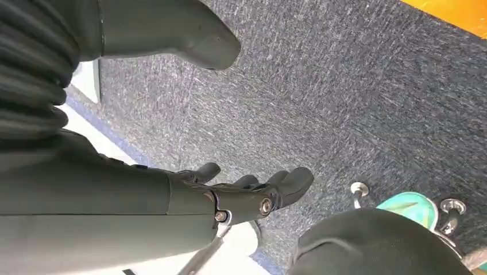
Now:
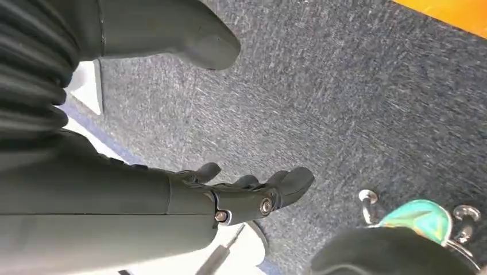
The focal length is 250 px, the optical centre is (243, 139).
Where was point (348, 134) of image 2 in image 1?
[343, 127]
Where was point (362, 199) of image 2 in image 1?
[353, 191]
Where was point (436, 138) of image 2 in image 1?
[427, 133]
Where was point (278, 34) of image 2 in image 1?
[277, 26]
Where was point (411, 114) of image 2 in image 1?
[404, 109]
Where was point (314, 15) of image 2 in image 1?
[313, 7]
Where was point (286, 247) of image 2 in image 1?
[278, 238]
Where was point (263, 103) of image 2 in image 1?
[260, 95]
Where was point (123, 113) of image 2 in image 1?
[121, 101]
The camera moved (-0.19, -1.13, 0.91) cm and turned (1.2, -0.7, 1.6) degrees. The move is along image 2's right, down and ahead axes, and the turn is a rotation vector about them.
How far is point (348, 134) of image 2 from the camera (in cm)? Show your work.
In image 1: (343, 127)
Lens distortion: small
Without the rotation = (343, 127) rotated by (-1.2, 0.7, -1.6) degrees = (346, 129)
Disparity in y = 129 − 134 = -5 px, too small to triangulate
Depth ≈ 58.0 cm
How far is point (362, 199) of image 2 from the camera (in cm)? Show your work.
In image 1: (353, 191)
Lens distortion: small
Without the rotation = (353, 191) rotated by (-1.2, 0.7, -1.6) degrees = (359, 194)
Disparity in y = 194 − 199 = -5 px, too small to triangulate
Depth ≈ 63.4 cm
